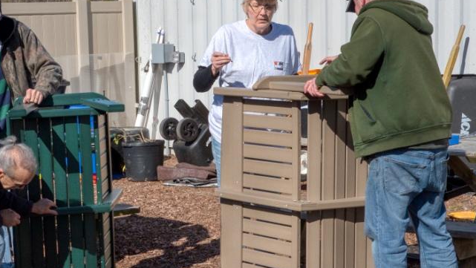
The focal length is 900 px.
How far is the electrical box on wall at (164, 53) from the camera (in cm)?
1217.2
